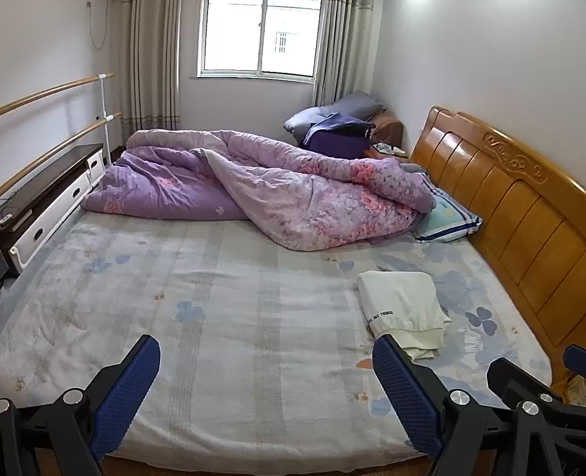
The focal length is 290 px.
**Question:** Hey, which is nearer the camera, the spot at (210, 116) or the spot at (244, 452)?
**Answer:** The spot at (244, 452).

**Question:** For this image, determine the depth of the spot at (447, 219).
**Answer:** About 1.32 m.

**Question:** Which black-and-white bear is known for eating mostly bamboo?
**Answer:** The giant panda

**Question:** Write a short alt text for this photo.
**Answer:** A robot gripper's view of an unmade bed in a bright bedroom with a window.

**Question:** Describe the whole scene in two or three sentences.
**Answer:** A bedroom is seen from over a large bed with a pale, patterned sheet, and a rumpled floral cover is pushed toward the far side. A folded white cloth lies on the sheet near a brown headboard, and a curtained window lets in light at the back. Dark gripper parts show along the bottom of the view.

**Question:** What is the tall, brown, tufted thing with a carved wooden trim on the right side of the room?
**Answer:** It is the headboard of the bed.

